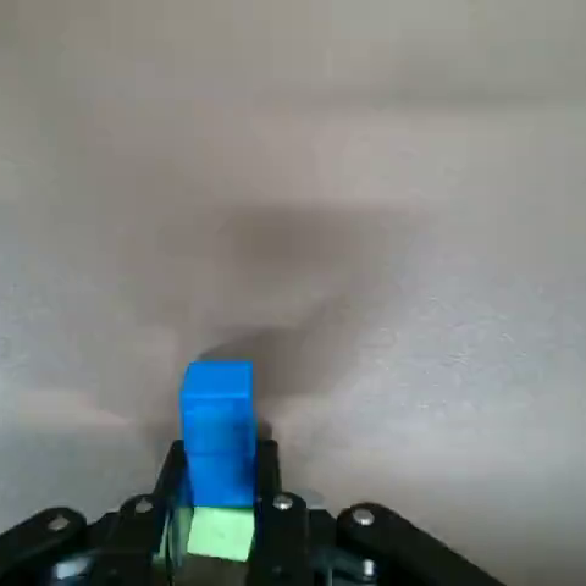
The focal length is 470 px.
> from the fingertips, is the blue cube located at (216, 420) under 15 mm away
No.
